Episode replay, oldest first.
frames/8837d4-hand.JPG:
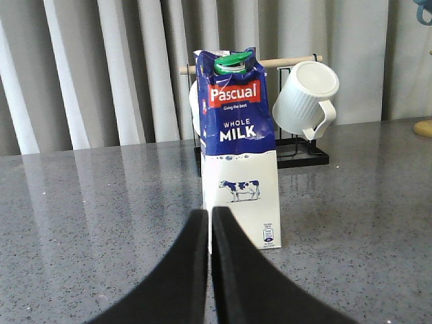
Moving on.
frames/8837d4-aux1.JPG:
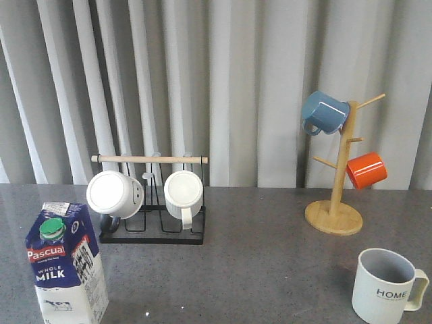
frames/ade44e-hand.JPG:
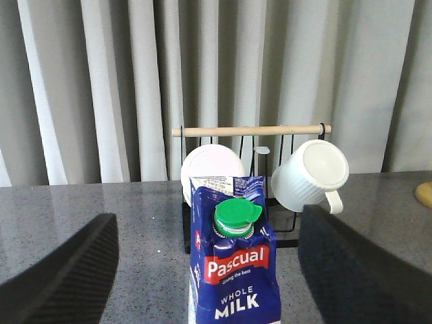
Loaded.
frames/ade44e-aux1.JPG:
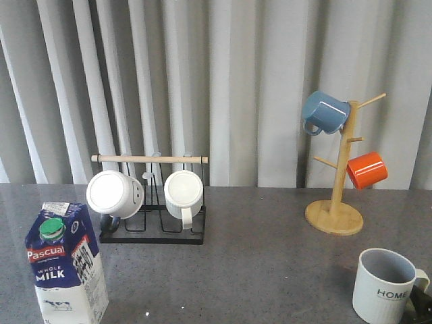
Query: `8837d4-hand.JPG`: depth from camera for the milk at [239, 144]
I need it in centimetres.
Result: 29.9 cm
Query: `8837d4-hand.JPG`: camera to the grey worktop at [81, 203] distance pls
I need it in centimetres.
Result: 48.3 cm
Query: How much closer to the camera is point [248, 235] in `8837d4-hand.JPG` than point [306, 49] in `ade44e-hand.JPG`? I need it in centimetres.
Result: 31.4 cm
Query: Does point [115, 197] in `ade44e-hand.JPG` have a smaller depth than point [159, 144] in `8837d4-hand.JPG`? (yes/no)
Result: yes
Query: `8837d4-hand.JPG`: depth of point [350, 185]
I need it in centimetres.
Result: 47.5 cm
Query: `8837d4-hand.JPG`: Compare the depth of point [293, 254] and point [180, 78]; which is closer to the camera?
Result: point [293, 254]
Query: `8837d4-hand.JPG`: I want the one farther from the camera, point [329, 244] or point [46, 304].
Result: point [329, 244]
